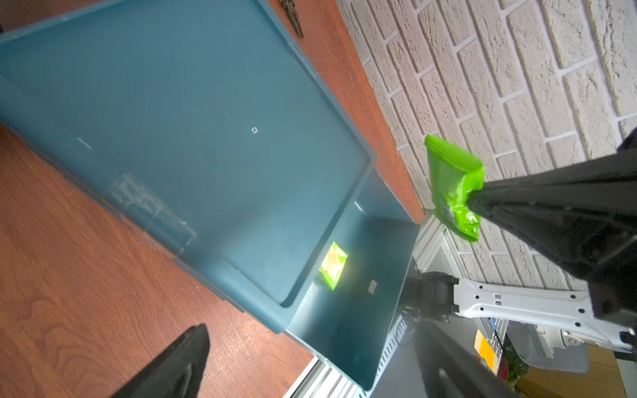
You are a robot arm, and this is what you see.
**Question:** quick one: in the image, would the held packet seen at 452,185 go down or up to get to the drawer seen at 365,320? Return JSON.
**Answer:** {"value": "down"}

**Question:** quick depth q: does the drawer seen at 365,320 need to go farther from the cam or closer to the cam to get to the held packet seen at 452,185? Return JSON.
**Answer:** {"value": "closer"}

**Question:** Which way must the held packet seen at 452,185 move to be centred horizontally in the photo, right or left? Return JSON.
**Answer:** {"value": "left"}

